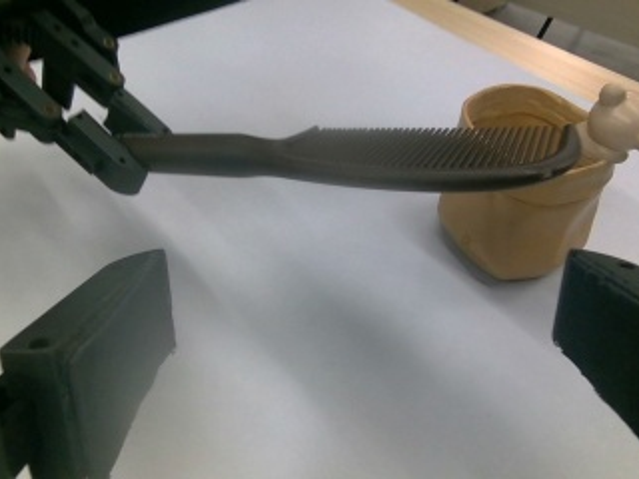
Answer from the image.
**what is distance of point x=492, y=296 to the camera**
About 23.8 centimetres.

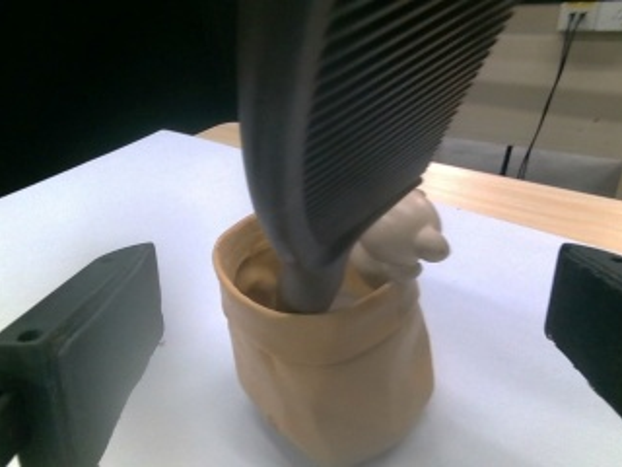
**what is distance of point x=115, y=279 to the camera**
About 7.8 centimetres.

